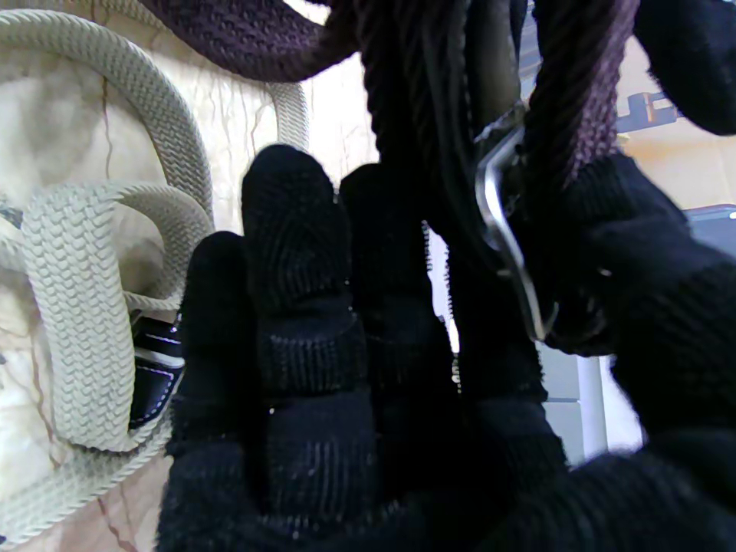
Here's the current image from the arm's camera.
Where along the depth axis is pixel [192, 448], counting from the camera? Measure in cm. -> 9.8
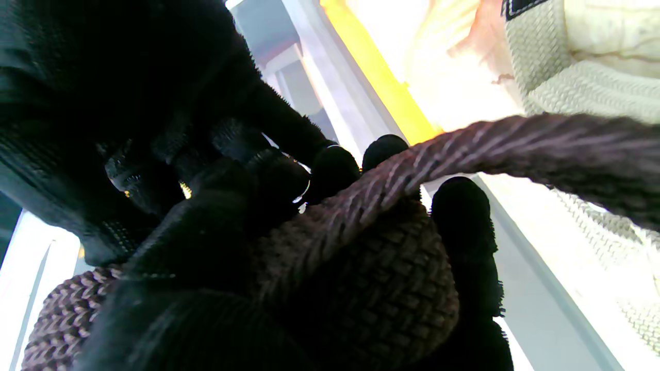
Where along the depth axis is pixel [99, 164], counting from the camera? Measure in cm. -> 9.1
